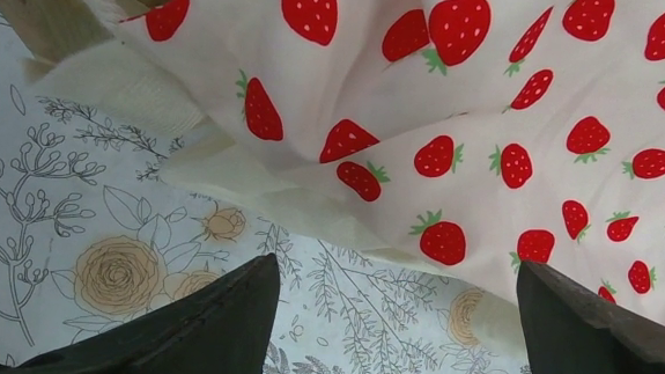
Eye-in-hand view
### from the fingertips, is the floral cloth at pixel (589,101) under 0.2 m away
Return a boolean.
True

